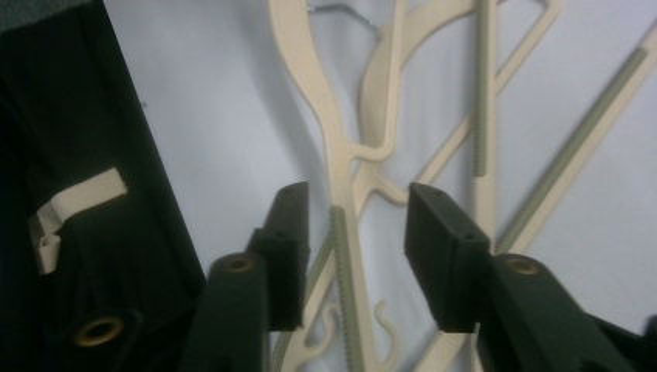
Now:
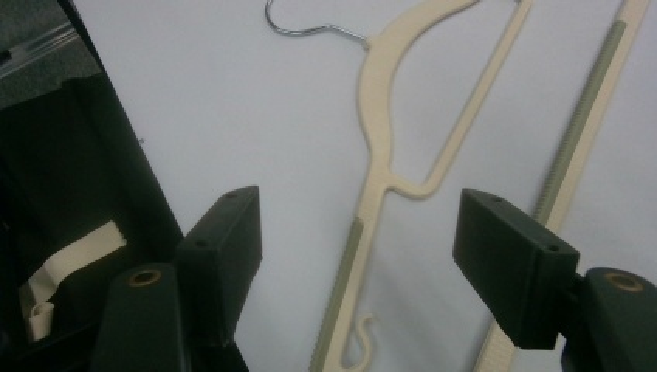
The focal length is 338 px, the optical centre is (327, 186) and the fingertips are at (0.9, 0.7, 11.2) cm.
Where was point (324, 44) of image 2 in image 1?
[336, 25]
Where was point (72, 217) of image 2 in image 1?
[76, 159]
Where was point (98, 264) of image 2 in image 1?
[101, 207]
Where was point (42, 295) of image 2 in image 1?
[49, 227]
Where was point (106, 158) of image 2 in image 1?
[110, 103]
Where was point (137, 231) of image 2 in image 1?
[138, 181]
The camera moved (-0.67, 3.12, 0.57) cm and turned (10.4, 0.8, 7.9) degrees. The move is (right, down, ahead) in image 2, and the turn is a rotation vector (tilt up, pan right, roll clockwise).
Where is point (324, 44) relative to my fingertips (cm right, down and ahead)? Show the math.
Match in image 1: (336, 25)
Lens distortion: small
Corrected for the turn = (336, 25) rotated by (-10.4, -0.8, -7.9) degrees = (314, 95)
Parallax in y = 95 - 44 = 51 px
Pixels from centre = 95 - 186 = -91 px
Depth = (focal length * move down - pixels from centre * move ahead) / parallax = (338 * 3.12 - (-91) * 0.57) / 51 = (1054.56 - (-51.87)) / 51 = 1106.43 / 51 = 21.7 cm
Right of the camera = (x - centre x) * depth / focal length = (324 - 327) * 21.7 / 338 = -0.2 cm
Down from the camera = (y - centre y) * depth / focal length = (44 - 186) * 21.7 / 338 = -9.1 cm
From the fingertips = (right, down, depth) - fingertips = (-0.2, -9.1, 21.7) - (0.9, 0.7, 11.2) = (-1.1, -9.8, 10.5) cm
Between the fingers? no
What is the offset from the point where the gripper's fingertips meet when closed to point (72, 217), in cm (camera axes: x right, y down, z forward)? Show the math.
Match in image 1: (76, 159)
Lens distortion: small
Corrected for the turn = (76, 159) rotated by (-10.4, -0.8, -7.9) degrees = (69, 256)
Parallax in y = 256 - 217 = 39 px
Pixels from centre = 256 - 186 = 70 px
Depth = (focal length * move down - pixels from centre * move ahead) / parallax = (338 * 3.12 - 70 * 0.57) / 39 = (1054.56 - 39.9) / 39 = 1014.66 / 39 = 26.0 cm
Right of the camera ~ -19.9 cm
Down from the camera ~ 2.5 cm
From the fingertips = (right, down, depth) - fingertips = (-19.9, 2.5, 26.0) - (0.9, 0.7, 11.2) = (-20.8, 1.8, 14.8) cm
Between the fingers? no
